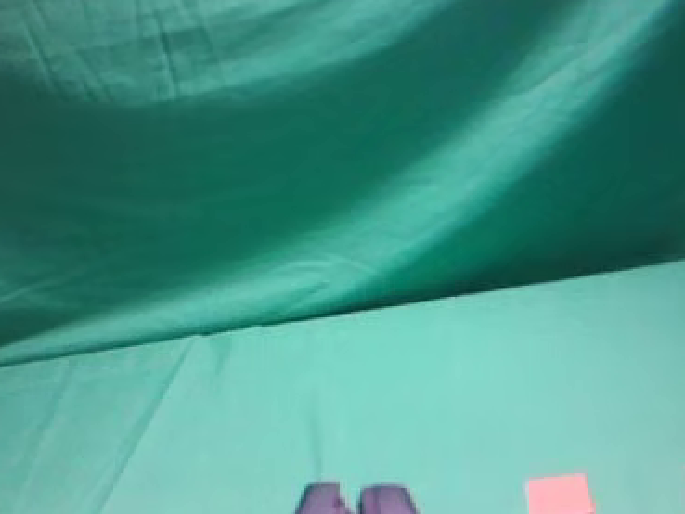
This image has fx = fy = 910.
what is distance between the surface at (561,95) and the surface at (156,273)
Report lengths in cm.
38.5 cm
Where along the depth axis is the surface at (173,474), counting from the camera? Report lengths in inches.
24.0 in
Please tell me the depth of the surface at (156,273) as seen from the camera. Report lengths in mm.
824 mm
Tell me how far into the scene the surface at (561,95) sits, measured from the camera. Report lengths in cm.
67.7 cm
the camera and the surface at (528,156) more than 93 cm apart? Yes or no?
no
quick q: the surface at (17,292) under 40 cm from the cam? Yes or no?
no
